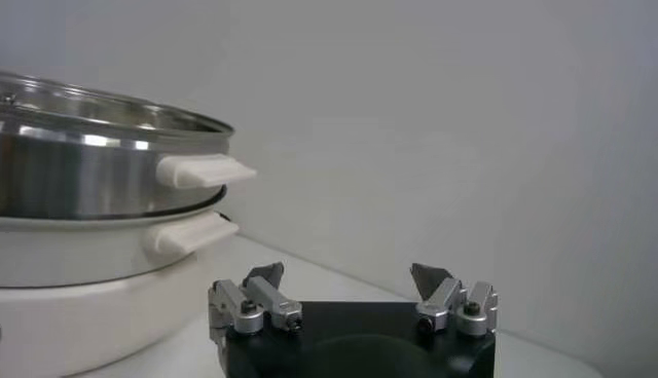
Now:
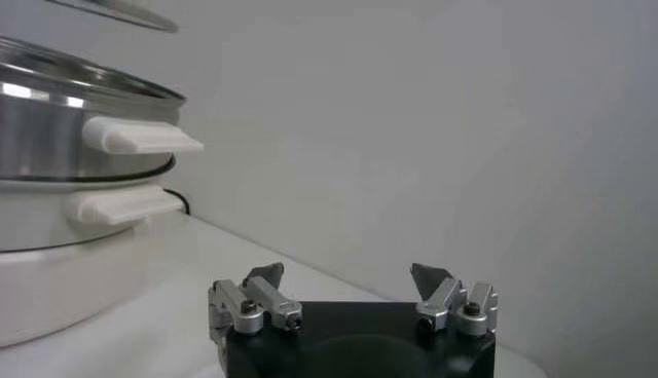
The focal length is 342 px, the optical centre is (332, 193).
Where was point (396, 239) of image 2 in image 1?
[437, 247]
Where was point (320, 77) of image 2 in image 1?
[351, 93]
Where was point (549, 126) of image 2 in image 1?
[590, 124]
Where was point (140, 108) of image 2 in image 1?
[200, 144]
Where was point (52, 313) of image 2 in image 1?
[133, 336]
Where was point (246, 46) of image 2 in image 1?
[278, 70]
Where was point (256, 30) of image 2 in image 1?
[287, 53]
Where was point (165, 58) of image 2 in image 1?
[202, 86]
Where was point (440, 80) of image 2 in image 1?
[472, 87]
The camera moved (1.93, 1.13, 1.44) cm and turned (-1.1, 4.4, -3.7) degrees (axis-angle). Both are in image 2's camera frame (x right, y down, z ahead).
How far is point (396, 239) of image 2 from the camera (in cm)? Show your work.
In image 1: (437, 247)
Lens distortion: small
Without the rotation = (437, 247) rotated by (1.1, -4.4, 3.7) degrees = (405, 245)
Shift in x = 405 − 396 = 9 px, too small to triangulate
Estimated depth ≈ 54.0 cm
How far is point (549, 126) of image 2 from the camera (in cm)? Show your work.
In image 1: (590, 124)
Lens distortion: small
Without the rotation = (590, 124) rotated by (1.1, -4.4, 3.7) degrees = (556, 136)
Shift in y = 136 − 126 = 10 px
Pixels from centre = 136 − 193 = -57 px
Depth = (focal length × move down − pixels from centre × move ahead) ÷ shift = (342 × 1.13 − (-57) × 1.44) ÷ 10 = (386.46 − (-82.08)) ÷ 10 = 468.54 ÷ 10 = 46.9 cm
